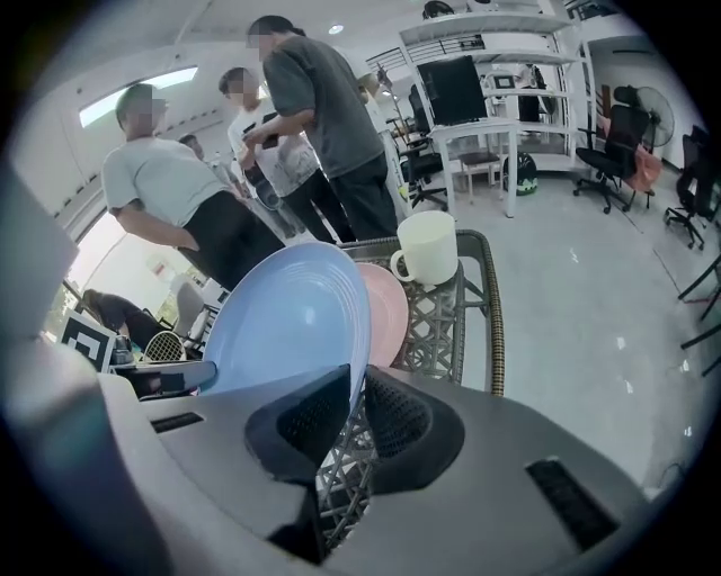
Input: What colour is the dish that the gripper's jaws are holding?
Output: Light blue
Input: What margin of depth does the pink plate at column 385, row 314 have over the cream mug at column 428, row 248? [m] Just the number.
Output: 0.040
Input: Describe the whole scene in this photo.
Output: A dark gripper holds a blue plate over a woven table, where a pink plate and a pale mug also sit. Several people stand together beyond the table in a bright indoor room. White shelving, office chairs and a fan can be seen on the right, above a shiny pale floor.
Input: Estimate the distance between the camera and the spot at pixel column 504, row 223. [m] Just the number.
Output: 1.051
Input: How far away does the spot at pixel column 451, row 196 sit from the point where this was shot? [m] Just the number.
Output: 1.163
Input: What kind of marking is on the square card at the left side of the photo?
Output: A black-and-white blocky marker pattern
